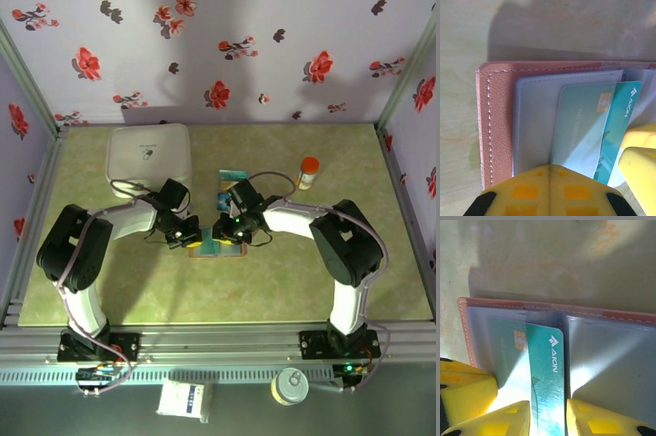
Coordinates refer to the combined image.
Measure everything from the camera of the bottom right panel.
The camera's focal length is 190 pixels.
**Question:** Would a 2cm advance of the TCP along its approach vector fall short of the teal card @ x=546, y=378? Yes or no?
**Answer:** no

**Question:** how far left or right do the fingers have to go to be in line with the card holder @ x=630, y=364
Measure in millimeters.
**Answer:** 33mm to the right

